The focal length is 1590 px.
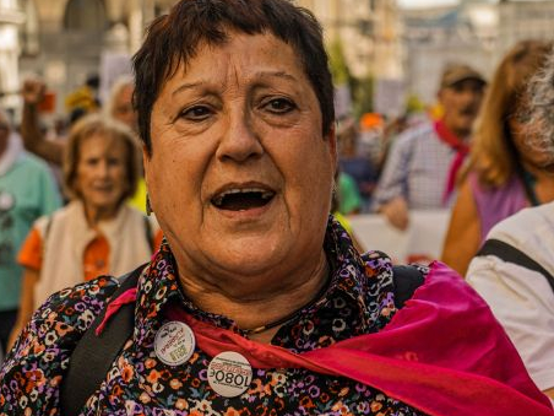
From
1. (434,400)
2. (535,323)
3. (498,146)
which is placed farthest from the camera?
(498,146)

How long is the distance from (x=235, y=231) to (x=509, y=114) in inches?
135

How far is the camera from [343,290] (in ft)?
8.60

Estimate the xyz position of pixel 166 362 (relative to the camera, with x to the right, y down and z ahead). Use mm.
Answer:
(-175, 244, 2522)

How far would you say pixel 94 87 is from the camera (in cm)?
1906

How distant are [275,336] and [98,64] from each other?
59.3 metres

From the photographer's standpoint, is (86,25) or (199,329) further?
(86,25)

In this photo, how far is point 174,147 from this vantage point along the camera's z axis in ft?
8.53

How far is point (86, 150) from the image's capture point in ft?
23.2

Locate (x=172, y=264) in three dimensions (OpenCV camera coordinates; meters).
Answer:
(-0.17, 0.09, 2.66)

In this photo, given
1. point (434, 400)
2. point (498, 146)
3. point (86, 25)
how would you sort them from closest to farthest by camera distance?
1. point (434, 400)
2. point (498, 146)
3. point (86, 25)

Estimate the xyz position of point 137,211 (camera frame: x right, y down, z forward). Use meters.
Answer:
(-0.62, 0.02, 7.09)

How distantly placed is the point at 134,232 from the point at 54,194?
1672 mm

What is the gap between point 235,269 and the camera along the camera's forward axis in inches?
99.7

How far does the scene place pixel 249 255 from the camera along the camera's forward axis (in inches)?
99.4

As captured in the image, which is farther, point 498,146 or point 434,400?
point 498,146

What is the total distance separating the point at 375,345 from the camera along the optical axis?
2528 millimetres

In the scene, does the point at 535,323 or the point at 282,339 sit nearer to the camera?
the point at 282,339

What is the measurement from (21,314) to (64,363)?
4878 millimetres

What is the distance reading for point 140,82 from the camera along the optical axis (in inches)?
107

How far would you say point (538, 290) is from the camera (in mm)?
3144

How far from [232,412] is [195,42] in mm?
612

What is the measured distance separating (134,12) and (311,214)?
62.4 metres
